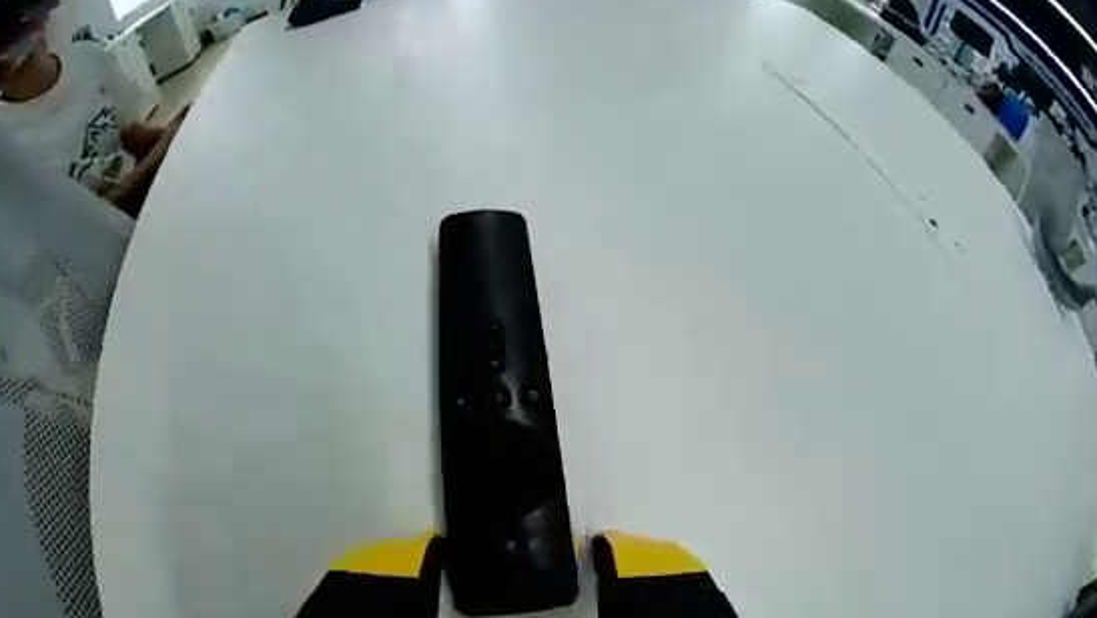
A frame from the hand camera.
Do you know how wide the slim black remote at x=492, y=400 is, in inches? 1.4 inches.
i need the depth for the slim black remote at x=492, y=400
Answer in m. 0.130 metres.
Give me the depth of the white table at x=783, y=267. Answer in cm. 18.3 centimetres.
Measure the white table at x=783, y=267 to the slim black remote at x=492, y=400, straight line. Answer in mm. 163 millimetres.
